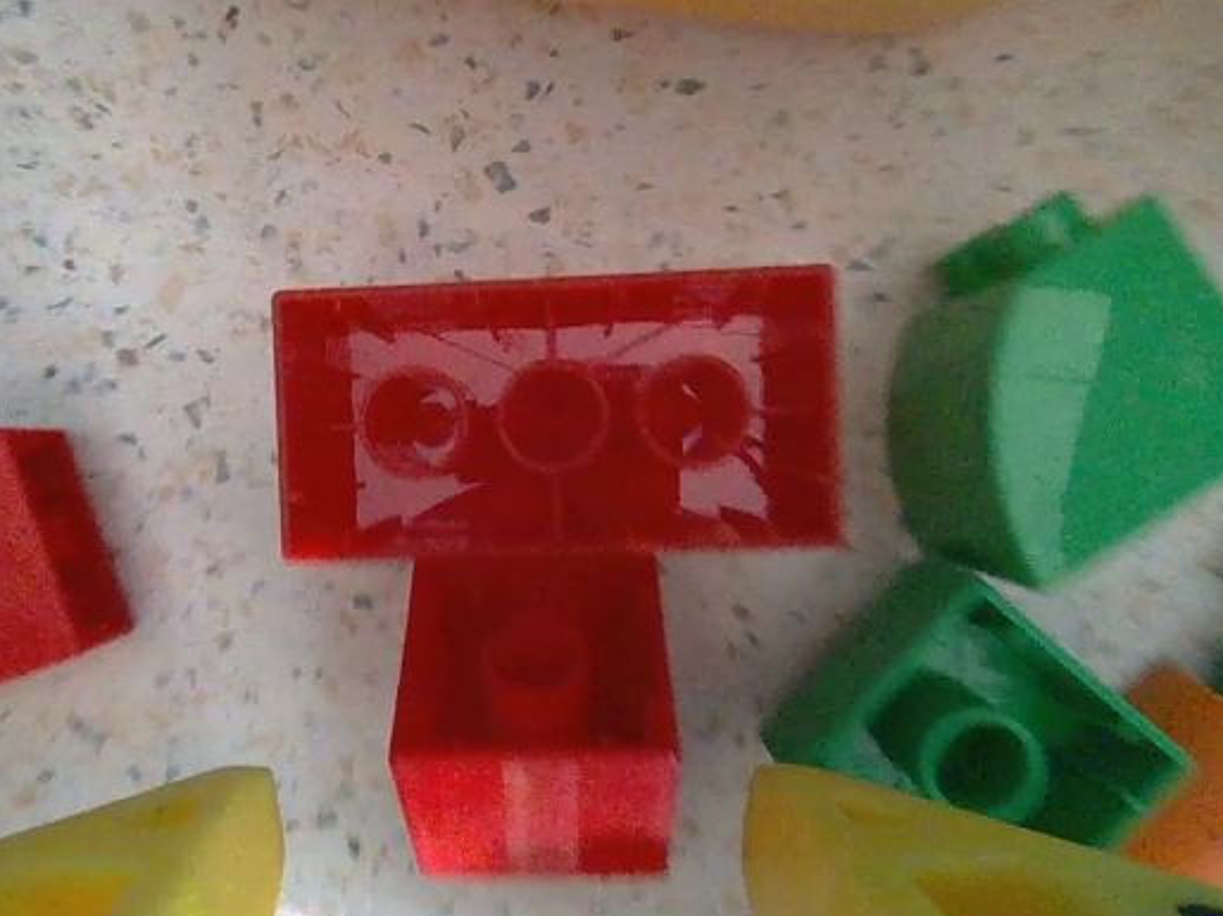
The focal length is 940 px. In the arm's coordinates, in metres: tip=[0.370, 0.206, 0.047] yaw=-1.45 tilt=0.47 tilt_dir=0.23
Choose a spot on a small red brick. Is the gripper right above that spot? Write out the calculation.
Small red brick: at (531, 719)
Where the gripper would land: (514, 783)
Error right in the picture ~ 0.002 m
Error up in the picture ~ 0.006 m
Picture right, in the arm's axes = (cos(yaw), sin(yaw)) = (cos(-1.45), sin(-1.45)) = (0.121, -0.993)
Picture up, in the arm's axes = (-sin(yaw), cos(yaw)) = (0.993, 0.121)
Move = error right * picture right + error up * picture up = 0.002 * (0.121, -0.993) + 0.006 * (0.993, 0.121) = (0.006, -0.001) m
Target = tip + move = (0.370, 0.206) + (0.006, -0.001) = (0.376, 0.205) m
Distance to move = sqrt(0.006**2 + (-0.001)**2) = 0.006 m
Lined up (within 0.02 m)? 0.006 < 0.02, so yes
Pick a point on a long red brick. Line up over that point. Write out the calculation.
Long red brick: at (555, 422)
Where the gripper would land: (514, 783)
Error right in the picture ~ 0.005 m
Error up in the picture ~ 0.040 m
Picture right, in the arm's axes = (cos(yaw), sin(yaw)) = (cos(-1.45), sin(-1.45)) = (0.121, -0.993)
Picture up, in the arm's axes = (-sin(yaw), cos(yaw)) = (0.993, 0.121)
Move = error right * picture right + error up * picture up = 0.005 * (0.121, -0.993) + 0.040 * (0.993, 0.121) = (0.040, 0.000) m
Target = tip + move = (0.370, 0.206) + (0.040, 0.000) = (0.410, 0.206) m
Distance to move = sqrt(0.040**2 + 0.000**2) = 0.040 m
Already lined up (within 0.02 m)? 0.040 >= 0.02, so no
